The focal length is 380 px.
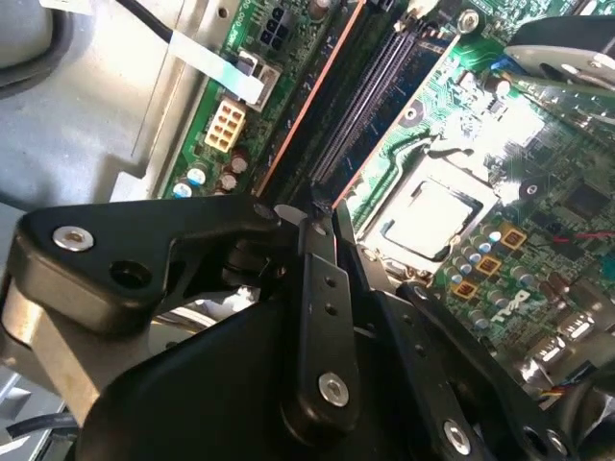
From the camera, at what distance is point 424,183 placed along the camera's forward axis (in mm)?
176

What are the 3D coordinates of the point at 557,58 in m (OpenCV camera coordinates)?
(0.073, -0.050, 0.110)

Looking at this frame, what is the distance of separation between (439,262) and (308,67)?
117mm

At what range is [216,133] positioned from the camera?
152 millimetres

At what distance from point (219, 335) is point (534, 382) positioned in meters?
0.229

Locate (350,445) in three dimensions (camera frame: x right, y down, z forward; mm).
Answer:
(7, 36, 63)

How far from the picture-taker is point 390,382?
0.261 feet

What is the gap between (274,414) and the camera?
2.47 inches

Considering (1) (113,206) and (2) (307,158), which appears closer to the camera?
(1) (113,206)

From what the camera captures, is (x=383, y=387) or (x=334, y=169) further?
(x=334, y=169)

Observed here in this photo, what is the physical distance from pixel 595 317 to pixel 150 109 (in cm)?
26.1

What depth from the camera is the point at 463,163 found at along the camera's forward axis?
0.175 m

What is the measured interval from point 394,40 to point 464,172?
0.069 metres

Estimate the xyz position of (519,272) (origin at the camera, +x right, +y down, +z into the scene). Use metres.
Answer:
(0.118, 0.024, 0.209)

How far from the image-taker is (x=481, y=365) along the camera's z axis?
9.3cm

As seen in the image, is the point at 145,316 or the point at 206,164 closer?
the point at 145,316

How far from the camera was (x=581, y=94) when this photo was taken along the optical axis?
112 millimetres

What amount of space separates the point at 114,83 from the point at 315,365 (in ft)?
0.522

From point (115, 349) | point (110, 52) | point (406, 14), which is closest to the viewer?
point (115, 349)

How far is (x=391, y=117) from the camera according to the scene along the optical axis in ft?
0.471

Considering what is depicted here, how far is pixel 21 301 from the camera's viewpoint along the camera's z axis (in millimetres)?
67

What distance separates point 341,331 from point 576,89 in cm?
10.1

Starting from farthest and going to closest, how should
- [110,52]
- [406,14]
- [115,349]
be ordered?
1. [110,52]
2. [406,14]
3. [115,349]
